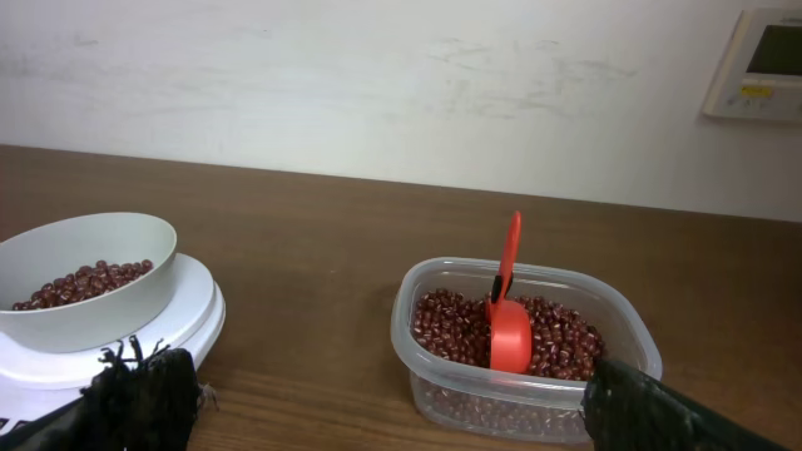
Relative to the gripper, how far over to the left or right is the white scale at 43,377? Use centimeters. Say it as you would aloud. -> twenty-two centimetres left
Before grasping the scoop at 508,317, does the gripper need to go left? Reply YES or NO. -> NO
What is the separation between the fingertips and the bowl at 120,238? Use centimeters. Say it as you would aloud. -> thirty-three centimetres
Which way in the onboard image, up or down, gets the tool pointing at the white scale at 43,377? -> down
